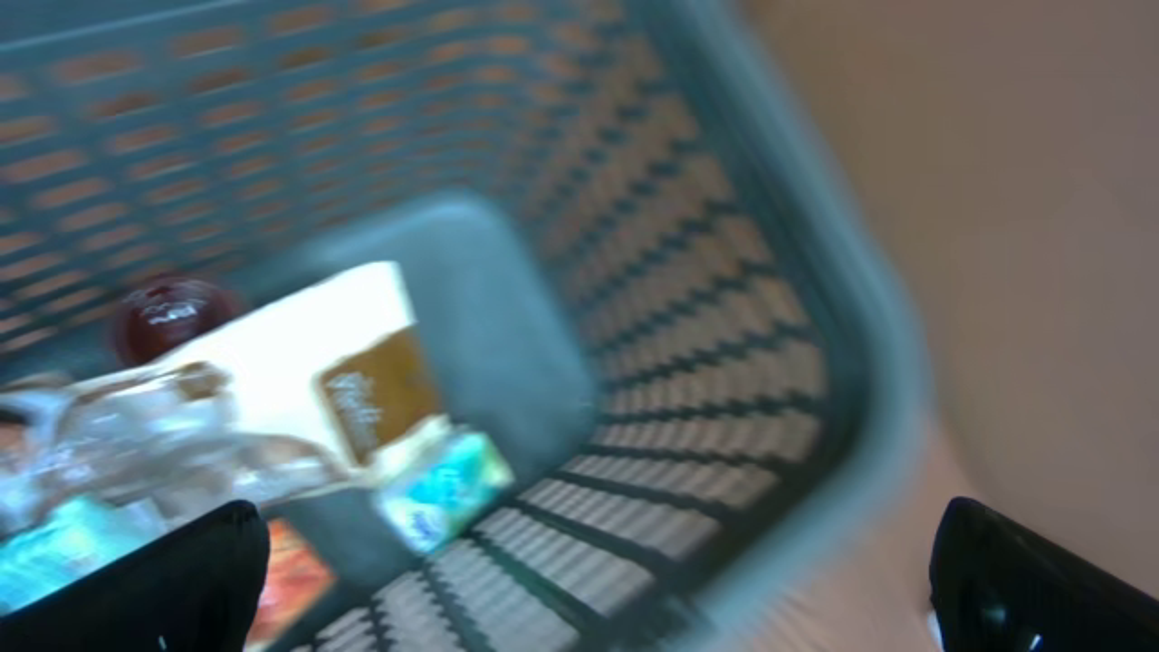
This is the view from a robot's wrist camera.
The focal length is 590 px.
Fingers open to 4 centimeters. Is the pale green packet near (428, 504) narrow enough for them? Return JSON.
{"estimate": false}
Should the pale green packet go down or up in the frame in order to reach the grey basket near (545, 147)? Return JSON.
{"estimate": "up"}
